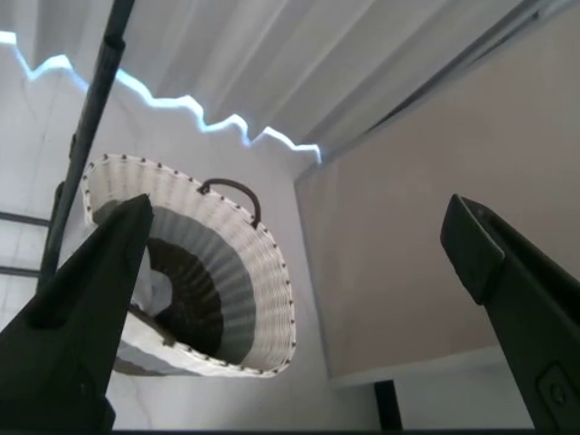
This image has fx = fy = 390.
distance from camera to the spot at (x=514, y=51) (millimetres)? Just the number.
1091
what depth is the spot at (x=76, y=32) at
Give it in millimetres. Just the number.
1104
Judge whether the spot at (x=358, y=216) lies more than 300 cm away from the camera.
No
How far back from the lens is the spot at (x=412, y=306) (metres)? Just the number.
1.155
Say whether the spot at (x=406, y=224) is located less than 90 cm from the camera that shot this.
No
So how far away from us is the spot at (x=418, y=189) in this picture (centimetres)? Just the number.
122.4
